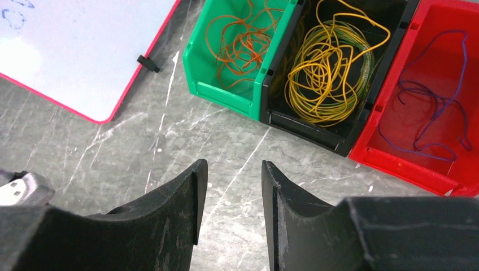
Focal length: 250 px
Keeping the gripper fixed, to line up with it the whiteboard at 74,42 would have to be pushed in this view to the right.
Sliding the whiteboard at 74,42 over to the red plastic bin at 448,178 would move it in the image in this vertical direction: down.
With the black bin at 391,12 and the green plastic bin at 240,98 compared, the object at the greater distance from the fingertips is the black bin.
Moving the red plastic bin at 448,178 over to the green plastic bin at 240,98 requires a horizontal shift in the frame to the left.
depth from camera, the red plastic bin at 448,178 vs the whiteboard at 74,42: closer
